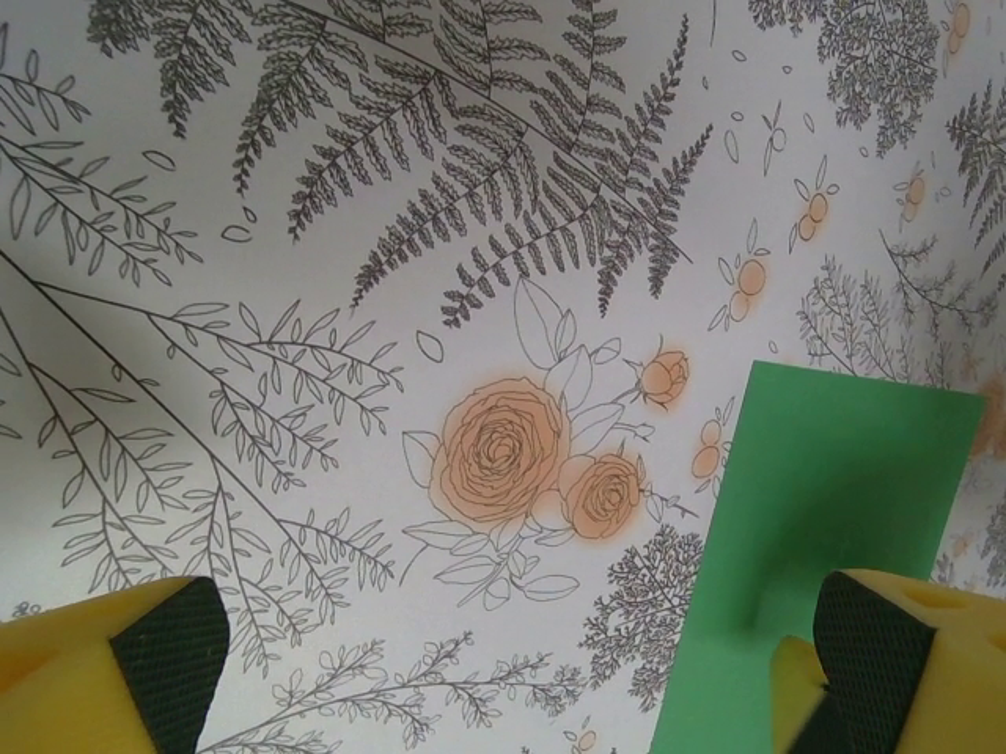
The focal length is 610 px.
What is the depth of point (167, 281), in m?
0.110
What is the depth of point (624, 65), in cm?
14.9
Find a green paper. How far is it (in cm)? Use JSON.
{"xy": [846, 464], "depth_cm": 24.8}
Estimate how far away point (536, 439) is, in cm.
16.3
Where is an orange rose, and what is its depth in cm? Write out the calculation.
Location: (505, 440)
Endpoints: (477, 527), (526, 381)
Span in pixels = sqrt((526 - 477)^2 + (527 - 381)^2) = 154 px
Real span: about 4.0 cm
Depth = focal length * real span / span in pixels = 610 * 4.0 / 154 = 15.8 cm
